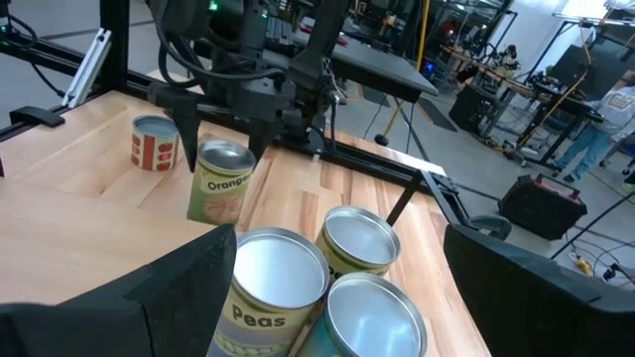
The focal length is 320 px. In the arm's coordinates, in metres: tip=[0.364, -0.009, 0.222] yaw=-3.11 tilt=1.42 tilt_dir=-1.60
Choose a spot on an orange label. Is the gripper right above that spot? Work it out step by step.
Orange label: at (221, 183)
Going straight down, the gripper lands: below the image
Gap right in the image: about -0.067 m
Gap up in the image: about 0.211 m
Image right, in the arm's axes = (cos(yaw), sin(yaw)) = (cos(-3.11), sin(-3.11)) = (-1.000, -0.032)
Image up, in the arm's axes = (-sin(yaw), cos(yaw)) = (0.032, -1.000)
Move = gap right * image right + gap up * image up = -0.067 * (-1.000, -0.032) + 0.211 * (0.032, -1.000) = (0.074, -0.209) m
Target = tip + move = (0.364, -0.009) + (0.074, -0.209) = (0.438, -0.218) m
Distance to move = sqrt(0.074^2 + (-0.209)^2) = 0.222 m
Lined up (within 0.02 m)? 0.222 >= 0.02, so no
